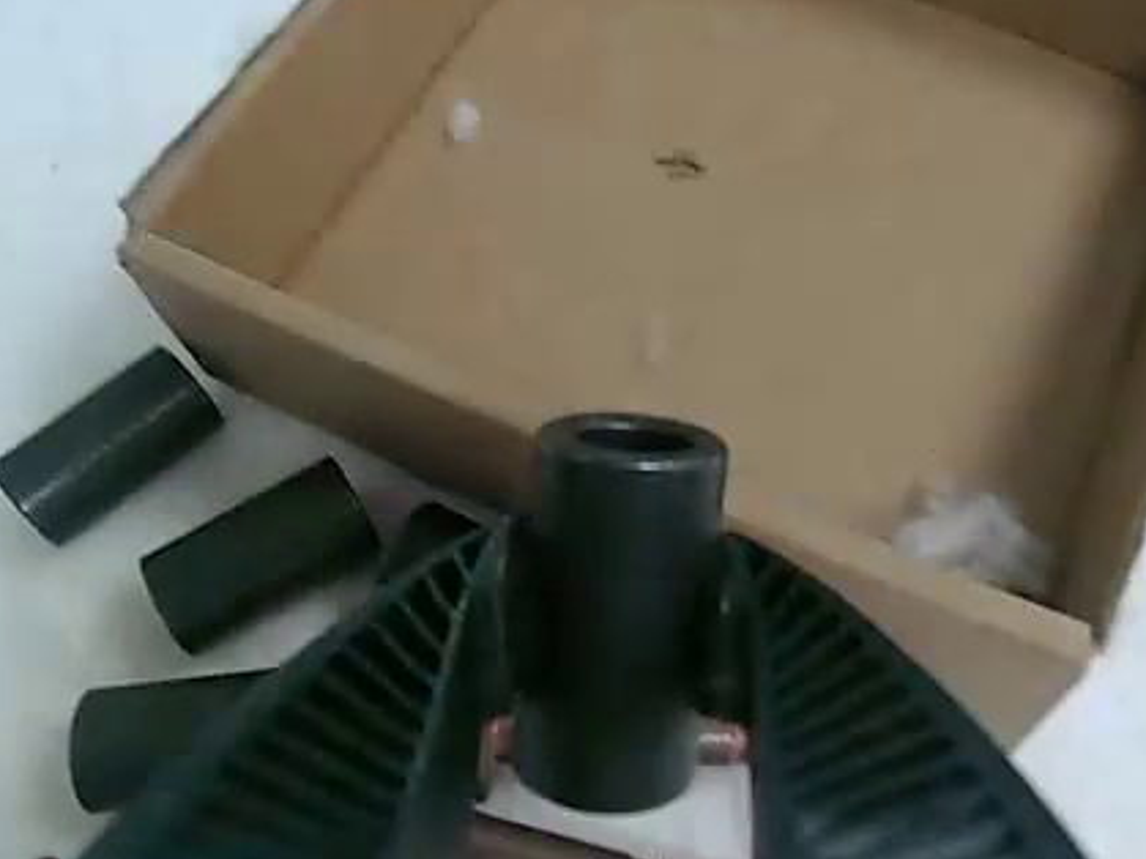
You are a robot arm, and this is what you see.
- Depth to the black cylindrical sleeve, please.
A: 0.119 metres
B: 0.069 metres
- A
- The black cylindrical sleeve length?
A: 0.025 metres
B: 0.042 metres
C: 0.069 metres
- B
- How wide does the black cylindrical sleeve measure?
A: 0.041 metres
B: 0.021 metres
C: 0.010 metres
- B
